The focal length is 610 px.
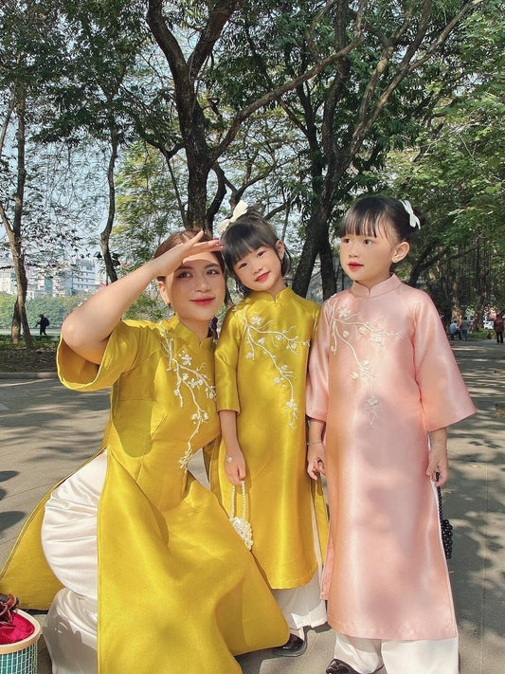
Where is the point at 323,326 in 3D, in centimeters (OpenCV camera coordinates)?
(26, -4, 225)

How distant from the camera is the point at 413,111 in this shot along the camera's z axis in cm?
1147

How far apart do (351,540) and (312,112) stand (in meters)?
11.2

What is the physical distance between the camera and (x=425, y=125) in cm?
1242

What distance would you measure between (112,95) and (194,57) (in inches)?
104

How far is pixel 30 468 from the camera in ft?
15.5

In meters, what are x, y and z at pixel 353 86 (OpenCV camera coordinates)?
(1.73, -4.28, 10.48)

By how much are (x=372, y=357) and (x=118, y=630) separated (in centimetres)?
113

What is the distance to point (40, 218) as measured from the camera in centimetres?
1675

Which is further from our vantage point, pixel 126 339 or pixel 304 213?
pixel 304 213

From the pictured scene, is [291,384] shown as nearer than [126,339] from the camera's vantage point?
No

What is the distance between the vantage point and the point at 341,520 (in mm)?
2062

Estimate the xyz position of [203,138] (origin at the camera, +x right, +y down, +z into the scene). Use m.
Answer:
(-0.63, -2.54, 7.88)

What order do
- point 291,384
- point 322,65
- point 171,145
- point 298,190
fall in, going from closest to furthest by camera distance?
point 291,384
point 322,65
point 298,190
point 171,145

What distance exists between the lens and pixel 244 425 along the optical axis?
2242mm

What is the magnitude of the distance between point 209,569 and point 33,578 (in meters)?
0.72

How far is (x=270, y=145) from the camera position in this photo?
14.9 m

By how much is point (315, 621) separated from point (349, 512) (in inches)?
23.2

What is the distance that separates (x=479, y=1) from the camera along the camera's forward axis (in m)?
8.16

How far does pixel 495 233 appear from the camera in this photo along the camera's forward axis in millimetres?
10570

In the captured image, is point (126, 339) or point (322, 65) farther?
point (322, 65)

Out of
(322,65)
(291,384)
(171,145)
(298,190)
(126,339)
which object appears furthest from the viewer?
(171,145)

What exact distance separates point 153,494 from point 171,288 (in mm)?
688
